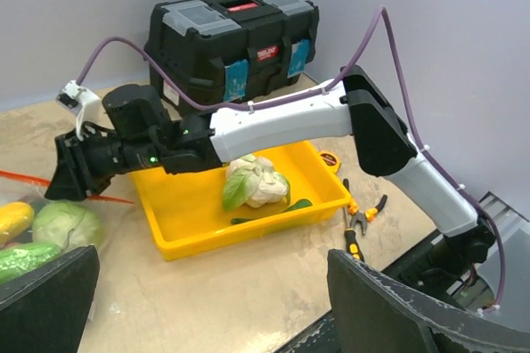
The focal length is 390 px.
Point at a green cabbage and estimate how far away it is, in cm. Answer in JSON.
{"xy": [66, 225], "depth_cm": 54.6}
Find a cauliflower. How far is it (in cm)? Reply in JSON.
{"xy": [257, 187], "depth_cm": 67.1}
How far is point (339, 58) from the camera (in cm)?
108.1
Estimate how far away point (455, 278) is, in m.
0.671
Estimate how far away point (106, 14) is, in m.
0.825
